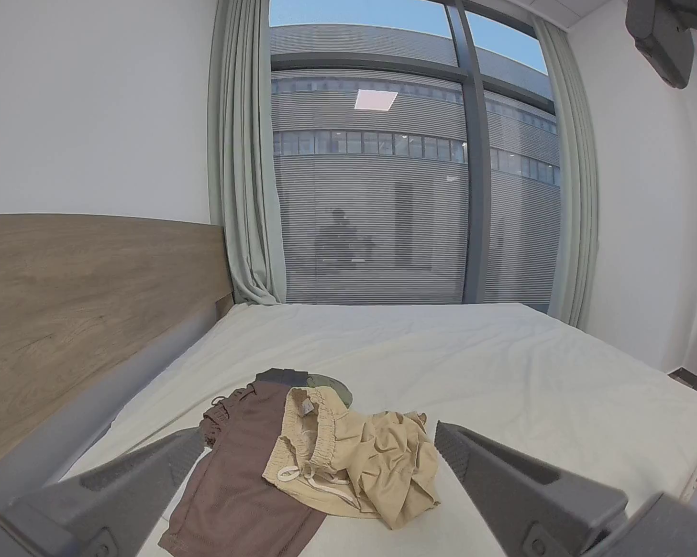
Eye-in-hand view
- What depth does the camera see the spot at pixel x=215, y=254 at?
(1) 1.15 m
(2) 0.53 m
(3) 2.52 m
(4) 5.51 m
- 1
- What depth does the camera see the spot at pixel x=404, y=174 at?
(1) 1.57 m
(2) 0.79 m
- 1
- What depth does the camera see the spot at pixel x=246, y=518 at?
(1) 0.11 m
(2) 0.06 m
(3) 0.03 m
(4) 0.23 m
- 4
